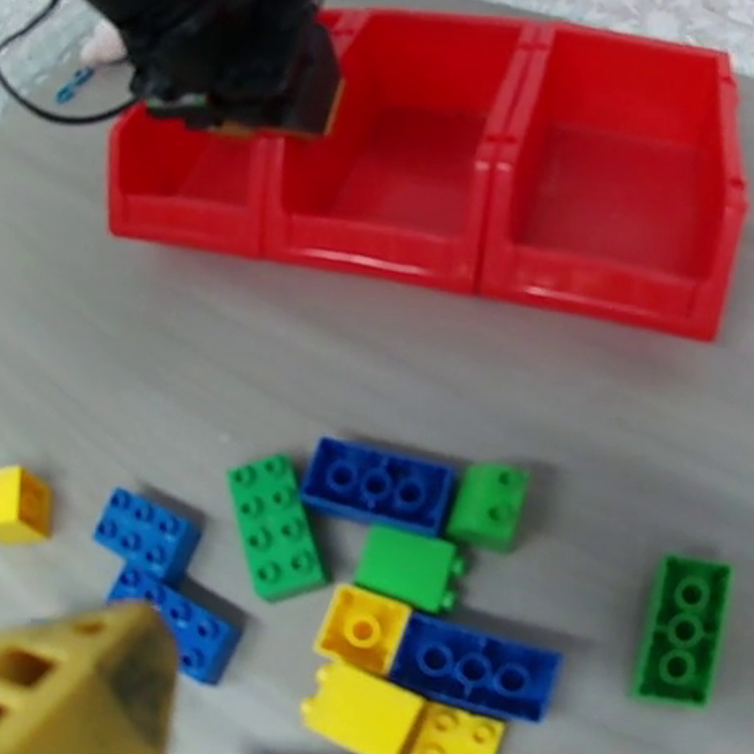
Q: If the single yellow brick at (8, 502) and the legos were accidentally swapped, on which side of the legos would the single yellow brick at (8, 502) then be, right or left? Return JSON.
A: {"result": "right"}
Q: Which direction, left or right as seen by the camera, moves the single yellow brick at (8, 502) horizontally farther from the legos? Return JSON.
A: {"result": "left"}
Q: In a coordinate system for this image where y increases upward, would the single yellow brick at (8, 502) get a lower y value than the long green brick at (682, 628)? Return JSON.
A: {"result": "no"}
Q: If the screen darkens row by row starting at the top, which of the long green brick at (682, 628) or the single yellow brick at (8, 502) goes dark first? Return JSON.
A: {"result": "the single yellow brick"}
